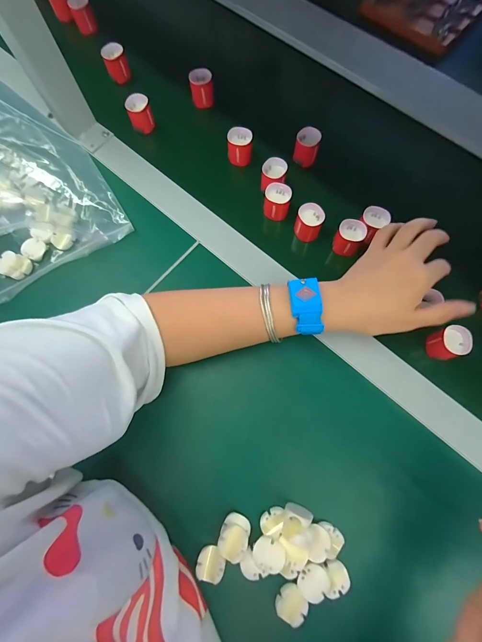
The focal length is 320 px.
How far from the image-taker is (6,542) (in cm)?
13.1

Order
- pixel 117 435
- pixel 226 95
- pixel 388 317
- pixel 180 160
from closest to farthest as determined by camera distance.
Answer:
pixel 117 435 → pixel 388 317 → pixel 180 160 → pixel 226 95

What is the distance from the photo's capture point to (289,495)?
0.998 feet

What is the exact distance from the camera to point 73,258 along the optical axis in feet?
1.214

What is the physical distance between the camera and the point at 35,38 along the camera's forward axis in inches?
12.54

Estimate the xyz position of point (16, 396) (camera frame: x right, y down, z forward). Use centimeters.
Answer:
(-11.1, 3.8, 15.7)

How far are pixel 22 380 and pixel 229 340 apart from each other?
0.181m

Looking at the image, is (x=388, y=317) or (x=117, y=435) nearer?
(x=117, y=435)

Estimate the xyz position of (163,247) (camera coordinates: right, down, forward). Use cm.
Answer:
(-9.2, -8.7, 37.5)

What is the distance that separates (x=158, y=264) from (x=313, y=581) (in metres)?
0.347

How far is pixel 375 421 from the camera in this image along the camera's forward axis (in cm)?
31.7

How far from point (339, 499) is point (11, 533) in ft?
0.895

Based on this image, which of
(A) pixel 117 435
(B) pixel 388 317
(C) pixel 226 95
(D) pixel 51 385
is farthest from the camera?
(C) pixel 226 95

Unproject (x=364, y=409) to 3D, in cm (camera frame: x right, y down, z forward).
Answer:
(12.4, 8.9, 31.8)

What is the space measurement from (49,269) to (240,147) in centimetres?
27.6

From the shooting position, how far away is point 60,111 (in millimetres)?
393

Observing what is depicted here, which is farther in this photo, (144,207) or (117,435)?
(144,207)

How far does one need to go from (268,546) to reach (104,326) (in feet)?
0.774

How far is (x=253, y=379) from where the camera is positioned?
331 millimetres

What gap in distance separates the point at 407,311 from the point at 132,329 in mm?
237

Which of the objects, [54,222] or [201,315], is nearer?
[201,315]

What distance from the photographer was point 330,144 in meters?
1.074

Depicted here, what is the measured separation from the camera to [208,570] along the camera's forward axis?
28.3cm
